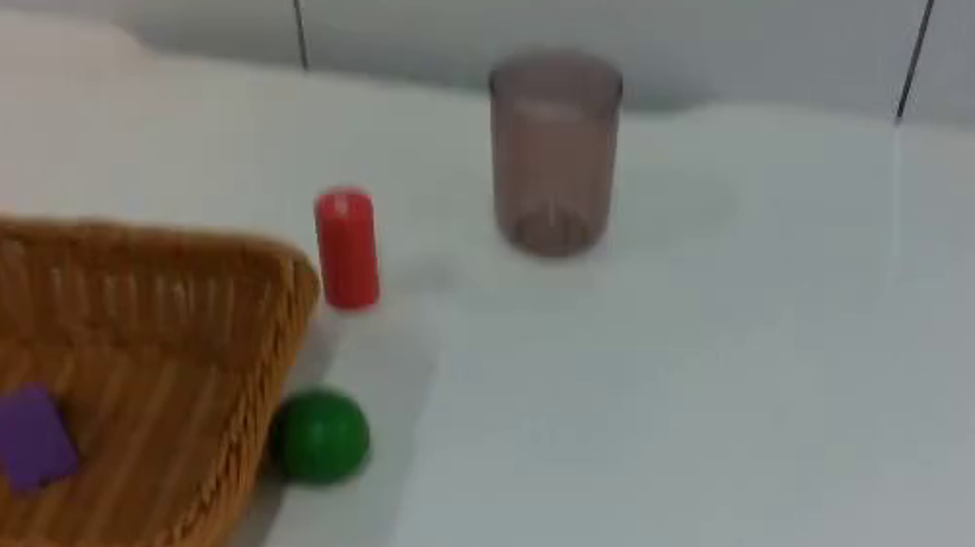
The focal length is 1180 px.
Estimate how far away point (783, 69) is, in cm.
76.4
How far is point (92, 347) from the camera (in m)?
0.587
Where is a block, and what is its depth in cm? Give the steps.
Location: (24, 438)
Opposite edges: (10, 391), (47, 483)
Size in pixels = sqrt((47 - 10)^2 + (483 - 391)^2) = 99 px
Actual size: about 4.3 cm
Distance = focal length * actual size / size in pixels = 1180 * 4.3 / 99 = 51.3 cm
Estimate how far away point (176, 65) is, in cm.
80.9
